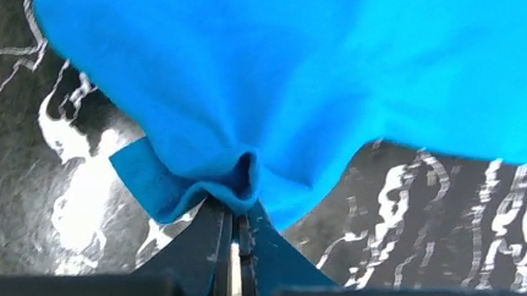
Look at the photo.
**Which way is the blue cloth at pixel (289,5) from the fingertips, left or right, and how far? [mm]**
right: 25

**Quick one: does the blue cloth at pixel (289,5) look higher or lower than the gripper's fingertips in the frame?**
higher

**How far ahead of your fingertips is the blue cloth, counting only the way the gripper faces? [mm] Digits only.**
136

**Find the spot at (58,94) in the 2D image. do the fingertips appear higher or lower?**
lower

